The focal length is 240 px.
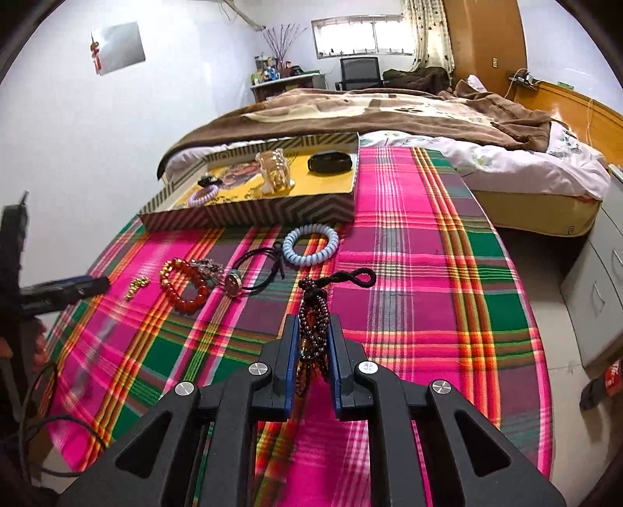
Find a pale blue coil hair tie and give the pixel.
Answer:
(310, 245)

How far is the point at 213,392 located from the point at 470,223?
267 millimetres

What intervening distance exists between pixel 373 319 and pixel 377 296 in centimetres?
2.1

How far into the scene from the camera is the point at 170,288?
8.14 inches

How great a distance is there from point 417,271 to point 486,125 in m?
1.073

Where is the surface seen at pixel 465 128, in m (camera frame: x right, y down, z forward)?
(0.599, -0.512, 0.668)

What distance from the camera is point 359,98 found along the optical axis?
1.074 metres

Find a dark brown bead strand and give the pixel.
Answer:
(314,312)

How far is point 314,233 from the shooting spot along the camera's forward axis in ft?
0.793

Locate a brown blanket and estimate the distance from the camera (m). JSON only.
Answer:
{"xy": [389, 112], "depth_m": 0.823}

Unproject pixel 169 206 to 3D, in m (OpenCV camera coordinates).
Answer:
(-0.250, -0.098, 0.366)

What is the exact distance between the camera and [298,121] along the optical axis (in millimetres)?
835

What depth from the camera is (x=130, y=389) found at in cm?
13.7

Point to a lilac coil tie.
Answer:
(203, 196)

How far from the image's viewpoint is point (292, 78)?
2.011 m

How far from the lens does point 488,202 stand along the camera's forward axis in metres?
0.547

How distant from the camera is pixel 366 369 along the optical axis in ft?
0.252

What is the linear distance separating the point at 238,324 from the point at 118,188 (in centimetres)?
150.4

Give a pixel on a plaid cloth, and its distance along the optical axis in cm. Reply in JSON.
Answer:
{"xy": [409, 249], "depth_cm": 20.3}

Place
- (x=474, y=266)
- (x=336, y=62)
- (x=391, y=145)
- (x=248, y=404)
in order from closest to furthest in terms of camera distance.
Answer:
(x=248, y=404)
(x=474, y=266)
(x=391, y=145)
(x=336, y=62)

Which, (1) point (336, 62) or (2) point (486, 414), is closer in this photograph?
(2) point (486, 414)

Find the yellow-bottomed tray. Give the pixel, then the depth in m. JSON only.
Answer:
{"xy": [273, 212], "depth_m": 0.251}
